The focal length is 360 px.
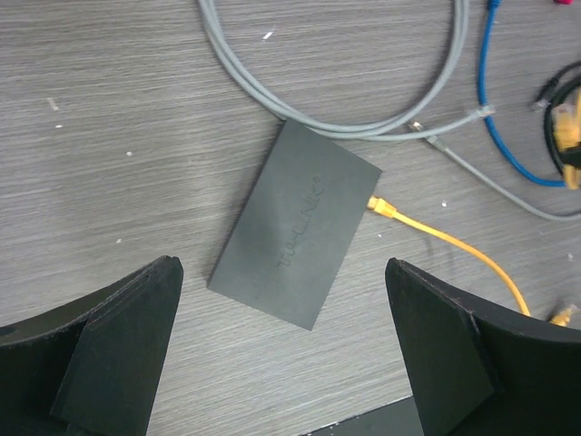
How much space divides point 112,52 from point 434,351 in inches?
12.42

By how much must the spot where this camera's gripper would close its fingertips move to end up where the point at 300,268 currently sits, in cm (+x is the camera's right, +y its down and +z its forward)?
(1.1, 2.3, 15.8)

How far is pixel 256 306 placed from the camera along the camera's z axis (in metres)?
0.299

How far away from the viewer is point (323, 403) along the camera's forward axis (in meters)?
0.344

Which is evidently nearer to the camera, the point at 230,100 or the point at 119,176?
the point at 119,176

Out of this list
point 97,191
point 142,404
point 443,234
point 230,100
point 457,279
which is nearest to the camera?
point 142,404

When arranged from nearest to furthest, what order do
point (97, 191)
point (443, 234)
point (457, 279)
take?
point (97, 191) → point (443, 234) → point (457, 279)

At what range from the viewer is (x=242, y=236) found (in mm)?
294

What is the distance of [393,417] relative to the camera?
1.187ft

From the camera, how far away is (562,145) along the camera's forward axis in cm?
31.5

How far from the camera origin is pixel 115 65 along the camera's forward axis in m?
0.288

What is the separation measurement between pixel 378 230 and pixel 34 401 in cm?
31.8

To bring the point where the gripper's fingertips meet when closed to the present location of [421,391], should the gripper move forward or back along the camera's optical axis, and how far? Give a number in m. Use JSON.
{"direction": "back", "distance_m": 0.039}

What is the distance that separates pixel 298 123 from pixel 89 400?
26.1 centimetres

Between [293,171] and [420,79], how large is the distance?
0.173 meters

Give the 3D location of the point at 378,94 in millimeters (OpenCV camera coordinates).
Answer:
(85, -122, 347)

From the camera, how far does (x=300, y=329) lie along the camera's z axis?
0.336 meters

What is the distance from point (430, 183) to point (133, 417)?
13.28 inches

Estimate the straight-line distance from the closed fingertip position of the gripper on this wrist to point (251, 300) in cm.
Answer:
15.9

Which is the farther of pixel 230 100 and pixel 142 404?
pixel 230 100

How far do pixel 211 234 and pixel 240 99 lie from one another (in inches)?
4.80

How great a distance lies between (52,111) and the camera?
277 millimetres

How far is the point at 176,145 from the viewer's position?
302mm

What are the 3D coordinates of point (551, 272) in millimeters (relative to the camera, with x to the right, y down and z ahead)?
(303, 61, 410)

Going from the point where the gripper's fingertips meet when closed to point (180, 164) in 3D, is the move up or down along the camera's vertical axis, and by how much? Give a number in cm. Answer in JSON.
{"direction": "up", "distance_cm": 6.5}

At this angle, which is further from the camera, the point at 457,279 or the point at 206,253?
the point at 457,279

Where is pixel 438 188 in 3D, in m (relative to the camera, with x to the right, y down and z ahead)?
(0.152, -0.033, 0.368)
